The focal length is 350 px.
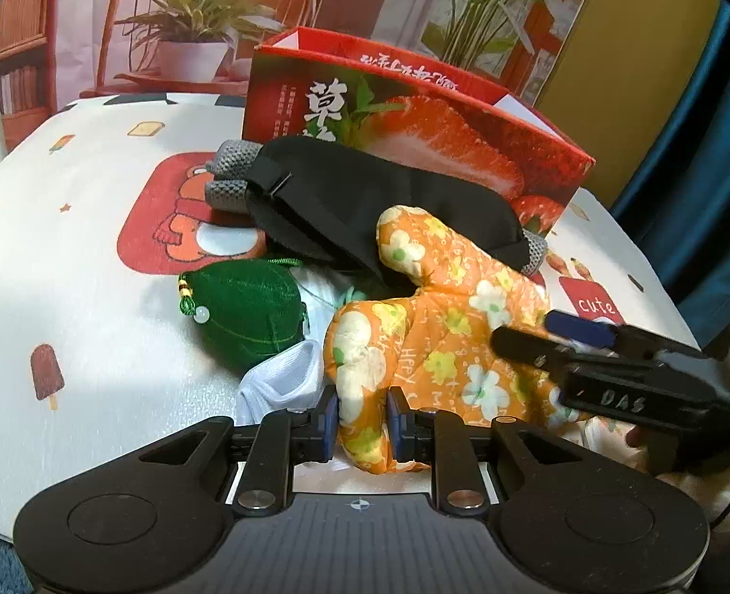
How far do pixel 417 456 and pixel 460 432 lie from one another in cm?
1.8

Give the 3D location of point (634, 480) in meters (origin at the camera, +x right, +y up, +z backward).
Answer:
(0.058, -0.038, -0.052)

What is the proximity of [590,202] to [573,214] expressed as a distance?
0.471 feet

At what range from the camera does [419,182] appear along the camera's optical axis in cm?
25.8

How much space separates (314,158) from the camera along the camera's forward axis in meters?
0.226

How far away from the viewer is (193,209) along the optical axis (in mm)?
261

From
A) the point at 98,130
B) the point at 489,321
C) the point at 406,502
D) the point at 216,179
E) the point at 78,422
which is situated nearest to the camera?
the point at 406,502

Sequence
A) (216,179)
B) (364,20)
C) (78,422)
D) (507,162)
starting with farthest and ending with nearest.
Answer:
(364,20) → (507,162) → (216,179) → (78,422)

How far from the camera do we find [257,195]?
0.205 m

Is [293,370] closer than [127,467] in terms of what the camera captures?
No

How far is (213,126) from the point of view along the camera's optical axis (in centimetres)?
36.9

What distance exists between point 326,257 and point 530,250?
0.191 m

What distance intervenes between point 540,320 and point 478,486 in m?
0.208

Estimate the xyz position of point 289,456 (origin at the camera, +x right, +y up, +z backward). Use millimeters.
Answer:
(-18, -37, -76)

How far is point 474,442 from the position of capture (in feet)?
0.295

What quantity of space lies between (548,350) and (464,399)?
5.3 cm

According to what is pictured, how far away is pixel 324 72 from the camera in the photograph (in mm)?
219

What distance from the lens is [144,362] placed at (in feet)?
0.545

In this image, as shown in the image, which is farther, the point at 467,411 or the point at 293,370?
the point at 467,411

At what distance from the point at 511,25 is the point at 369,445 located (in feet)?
2.558

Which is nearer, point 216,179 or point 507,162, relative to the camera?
point 216,179

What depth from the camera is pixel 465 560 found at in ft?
0.140

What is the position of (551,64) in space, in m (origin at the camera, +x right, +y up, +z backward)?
(0.409, 0.517, -0.581)
